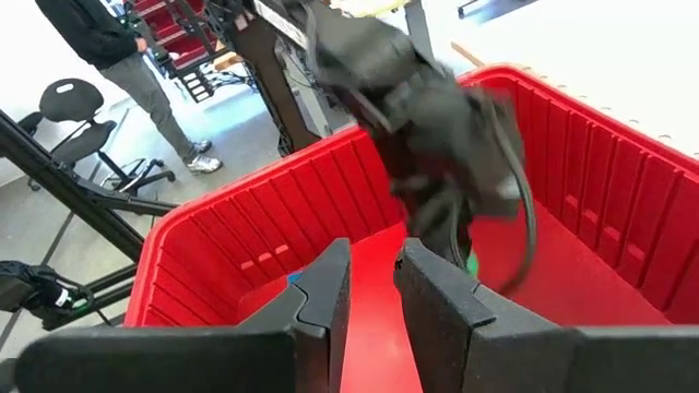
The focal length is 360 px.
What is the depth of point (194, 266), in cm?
45.4
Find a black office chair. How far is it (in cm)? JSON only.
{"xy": [68, 104], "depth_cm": 260.8}
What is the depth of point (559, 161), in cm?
42.6
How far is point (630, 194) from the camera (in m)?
0.347
